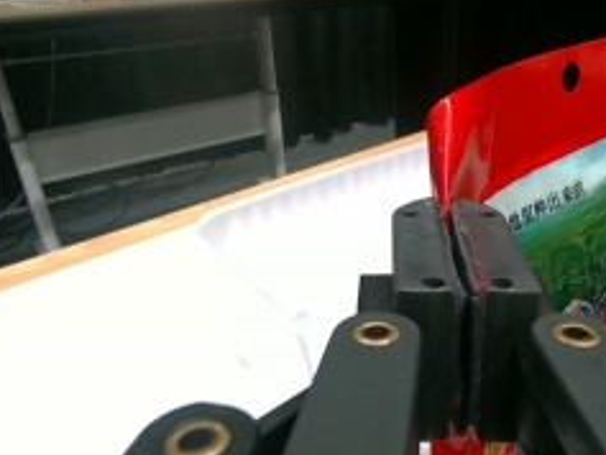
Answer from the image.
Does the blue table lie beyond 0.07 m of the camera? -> No blue table in this image
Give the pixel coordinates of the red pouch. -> x=599, y=228
